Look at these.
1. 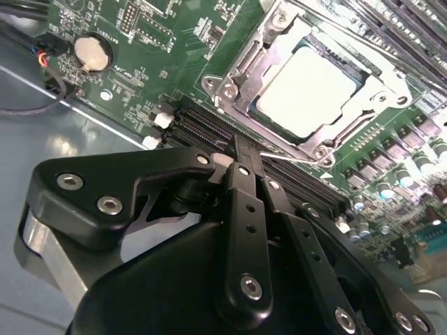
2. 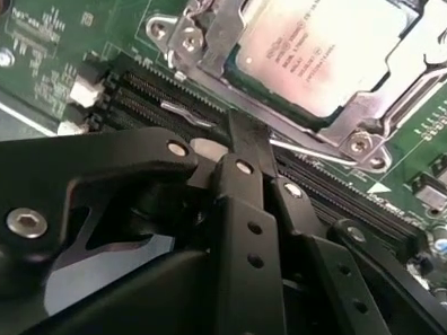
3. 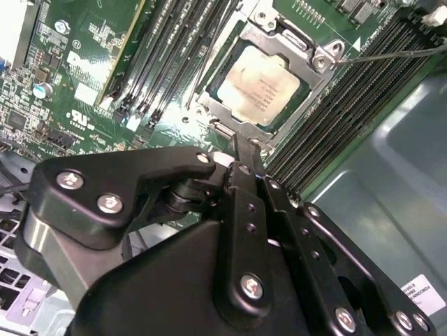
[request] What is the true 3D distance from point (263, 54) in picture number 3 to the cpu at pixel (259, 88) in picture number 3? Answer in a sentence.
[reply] It comes to 0.8 inches.
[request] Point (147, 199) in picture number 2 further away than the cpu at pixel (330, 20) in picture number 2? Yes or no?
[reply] No.
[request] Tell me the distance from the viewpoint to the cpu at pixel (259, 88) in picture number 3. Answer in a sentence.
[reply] The cpu at pixel (259, 88) in picture number 3 sits about 7.1 inches away.
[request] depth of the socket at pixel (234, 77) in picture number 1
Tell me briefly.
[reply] Depth: 6.2 inches.
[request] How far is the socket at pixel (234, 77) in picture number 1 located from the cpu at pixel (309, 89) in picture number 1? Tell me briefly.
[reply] roughly 1.6 inches
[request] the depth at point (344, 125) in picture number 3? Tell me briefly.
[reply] Roughly 7.9 inches from the viewpoint.
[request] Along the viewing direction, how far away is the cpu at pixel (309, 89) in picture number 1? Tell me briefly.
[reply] About 6.0 inches from the camera.
